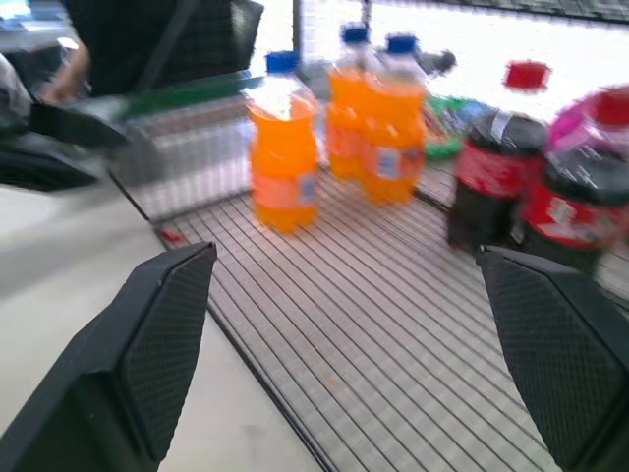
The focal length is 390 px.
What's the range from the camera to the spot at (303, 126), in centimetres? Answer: About 32.4 cm.
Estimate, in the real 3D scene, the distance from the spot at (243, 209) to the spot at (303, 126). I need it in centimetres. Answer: About 12.4 cm.
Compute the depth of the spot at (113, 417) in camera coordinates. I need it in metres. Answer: The camera is 0.057 m from the spot at (113, 417).
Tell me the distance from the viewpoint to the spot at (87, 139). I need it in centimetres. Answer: Approximately 30.7 cm.
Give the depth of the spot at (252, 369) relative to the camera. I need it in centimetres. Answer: Somewhere near 25.1 cm.
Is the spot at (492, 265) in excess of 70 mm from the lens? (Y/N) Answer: Y
